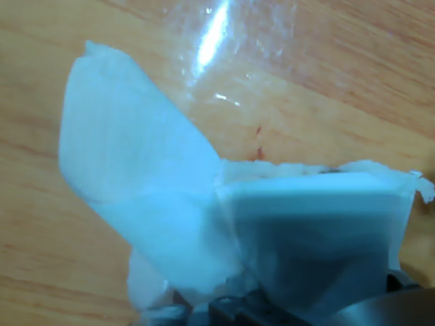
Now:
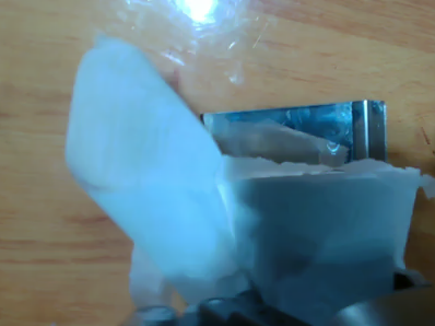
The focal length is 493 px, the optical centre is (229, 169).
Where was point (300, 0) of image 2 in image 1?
[390, 101]
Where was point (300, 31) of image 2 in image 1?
[386, 129]
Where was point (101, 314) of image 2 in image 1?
out of view
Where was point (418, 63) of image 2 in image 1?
out of view
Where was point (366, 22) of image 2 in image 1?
out of view
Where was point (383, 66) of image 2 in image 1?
out of view
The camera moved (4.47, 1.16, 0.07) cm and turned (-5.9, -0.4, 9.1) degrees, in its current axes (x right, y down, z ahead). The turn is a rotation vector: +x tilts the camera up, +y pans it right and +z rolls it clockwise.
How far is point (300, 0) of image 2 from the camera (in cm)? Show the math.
In image 1: (390, 101)
Lens distortion: small
With the camera's turn undone = (390, 101) rotated by (5.9, 0.4, -9.1) degrees = (380, 23)
Parallax in x = 380 - 300 = 80 px
Pixels from centre = 380 - 229 = 151 px
Depth = (focal length × move right - pixels from centre × move ahead) / parallax = (493 × 4.47 - 151 × 0.07) / 80 = (2203.71 - 10.57) / 80 = 2193.14 / 80 = 27.4 cm
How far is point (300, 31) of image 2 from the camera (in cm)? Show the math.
In image 1: (386, 129)
Lens distortion: small
With the camera's turn undone = (386, 129) rotated by (5.9, 0.4, -9.1) degrees = (380, 52)
Parallax in x = 380 - 300 = 80 px
Pixels from centre = 380 - 229 = 151 px
Depth = (focal length × move right - pixels from centre × move ahead) / parallax = (493 × 4.47 - 151 × 0.07) / 80 = (2203.71 - 10.57) / 80 = 2193.14 / 80 = 27.4 cm
